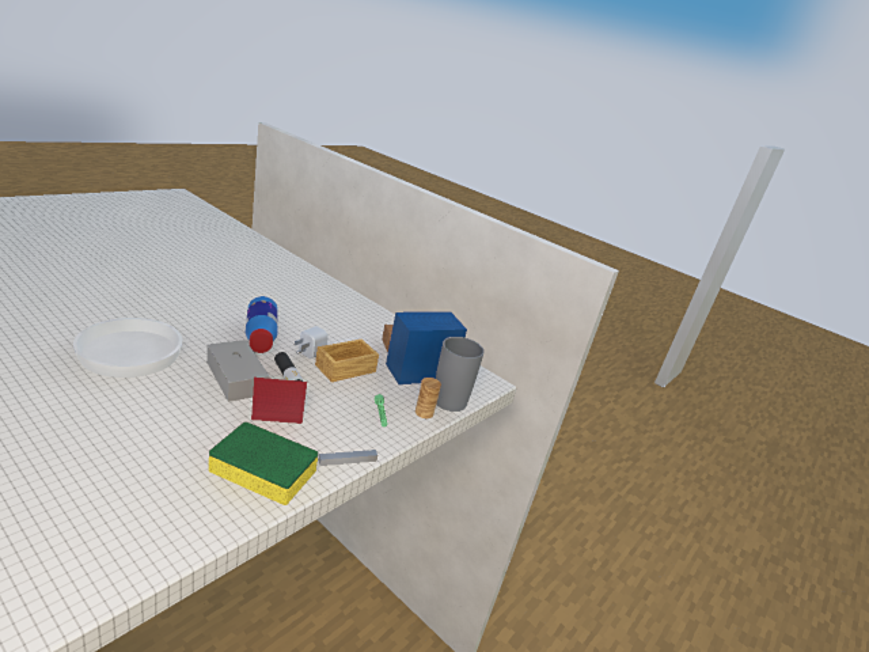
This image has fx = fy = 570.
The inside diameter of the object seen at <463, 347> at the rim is 49 mm.
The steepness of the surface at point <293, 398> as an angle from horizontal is 90°.
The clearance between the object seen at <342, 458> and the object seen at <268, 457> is 9 mm.
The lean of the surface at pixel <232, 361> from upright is 86°.
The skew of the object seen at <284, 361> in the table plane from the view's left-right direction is 59°.
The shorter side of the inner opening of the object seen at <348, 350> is 35 mm.
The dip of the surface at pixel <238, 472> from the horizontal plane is 87°.
